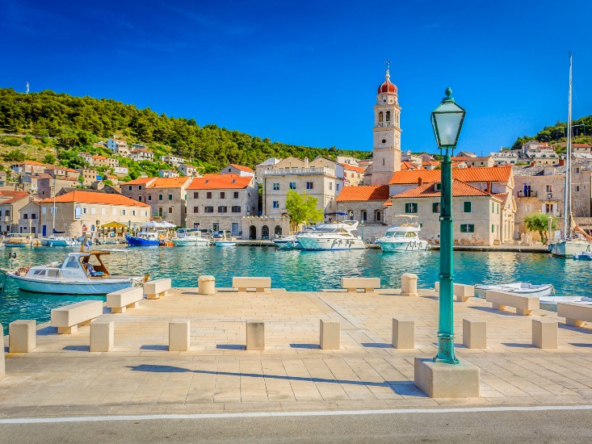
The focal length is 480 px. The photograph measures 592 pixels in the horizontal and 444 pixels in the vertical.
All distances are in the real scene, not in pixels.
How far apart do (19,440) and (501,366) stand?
25.2 feet

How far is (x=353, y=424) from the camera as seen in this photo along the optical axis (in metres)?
6.10

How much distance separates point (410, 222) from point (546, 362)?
187 feet

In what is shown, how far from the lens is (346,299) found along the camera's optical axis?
1775 centimetres

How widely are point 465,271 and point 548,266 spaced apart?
9405 mm

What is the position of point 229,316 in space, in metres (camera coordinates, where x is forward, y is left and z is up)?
(13.91, 1.91, -2.72)

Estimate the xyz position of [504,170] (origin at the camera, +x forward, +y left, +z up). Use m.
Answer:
(68.90, -29.67, 7.30)

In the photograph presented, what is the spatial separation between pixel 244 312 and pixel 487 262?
1373 inches

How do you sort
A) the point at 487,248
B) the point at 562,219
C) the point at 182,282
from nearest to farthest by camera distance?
1. the point at 182,282
2. the point at 487,248
3. the point at 562,219

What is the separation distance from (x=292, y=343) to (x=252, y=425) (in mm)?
4593

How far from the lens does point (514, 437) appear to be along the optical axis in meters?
5.73

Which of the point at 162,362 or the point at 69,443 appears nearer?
the point at 69,443

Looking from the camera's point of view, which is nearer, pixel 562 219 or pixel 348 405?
pixel 348 405

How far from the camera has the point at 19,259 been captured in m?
48.2

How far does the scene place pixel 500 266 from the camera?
1602 inches

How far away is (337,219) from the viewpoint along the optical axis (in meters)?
76.3

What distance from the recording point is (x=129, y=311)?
1459 cm

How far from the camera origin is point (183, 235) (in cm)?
7590

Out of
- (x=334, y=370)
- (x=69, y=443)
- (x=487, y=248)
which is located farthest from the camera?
(x=487, y=248)

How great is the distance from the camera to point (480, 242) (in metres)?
61.6

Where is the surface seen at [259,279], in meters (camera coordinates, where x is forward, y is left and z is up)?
(19.14, 1.44, -2.30)

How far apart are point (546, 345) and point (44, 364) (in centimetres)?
1001

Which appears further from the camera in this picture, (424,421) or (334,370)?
(334,370)
